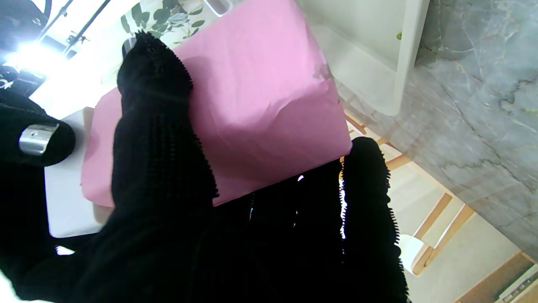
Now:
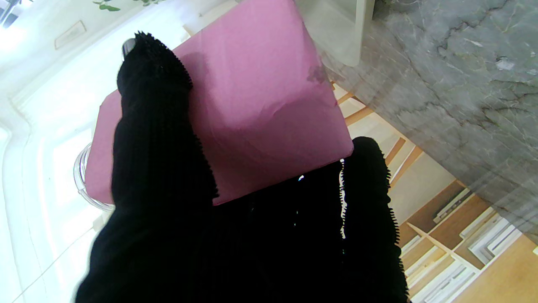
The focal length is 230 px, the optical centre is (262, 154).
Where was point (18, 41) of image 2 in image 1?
[73, 76]
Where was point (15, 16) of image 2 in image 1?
[74, 52]
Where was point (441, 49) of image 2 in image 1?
[505, 103]
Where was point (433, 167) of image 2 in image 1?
[489, 233]
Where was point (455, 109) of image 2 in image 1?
[523, 172]
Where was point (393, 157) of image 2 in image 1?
[438, 216]
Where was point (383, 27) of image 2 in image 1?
[427, 74]
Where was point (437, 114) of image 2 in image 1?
[497, 174]
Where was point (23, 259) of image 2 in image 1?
hidden
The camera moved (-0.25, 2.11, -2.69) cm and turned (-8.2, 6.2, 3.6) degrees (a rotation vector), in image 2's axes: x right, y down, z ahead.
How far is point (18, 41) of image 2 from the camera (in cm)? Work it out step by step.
Same point in image 1: (73, 76)
Lens distortion: too large to triangulate
Depth by eye ≈ 89.2 cm
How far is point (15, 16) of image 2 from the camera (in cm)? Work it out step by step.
Same point in image 1: (74, 52)
Lens distortion: too large to triangulate
Depth by eye ≈ 94.8 cm
